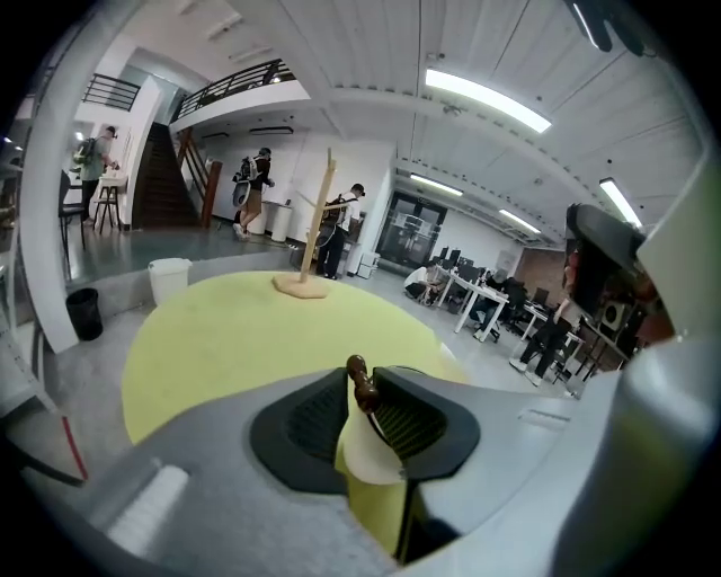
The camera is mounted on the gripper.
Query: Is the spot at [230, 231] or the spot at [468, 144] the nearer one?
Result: The spot at [468, 144].
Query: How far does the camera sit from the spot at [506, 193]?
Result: Approximately 2.95 meters.
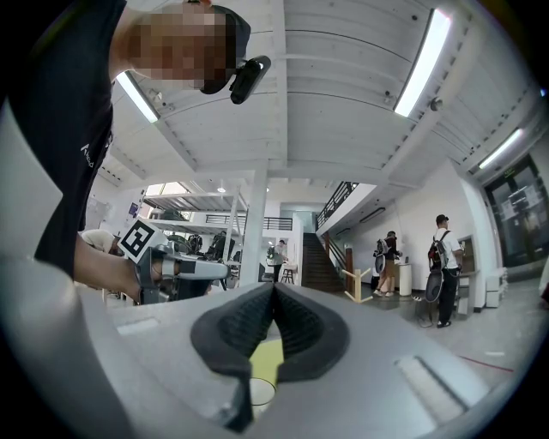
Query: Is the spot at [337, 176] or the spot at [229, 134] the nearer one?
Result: The spot at [229, 134].
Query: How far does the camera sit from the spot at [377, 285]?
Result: Approximately 3.38 meters.
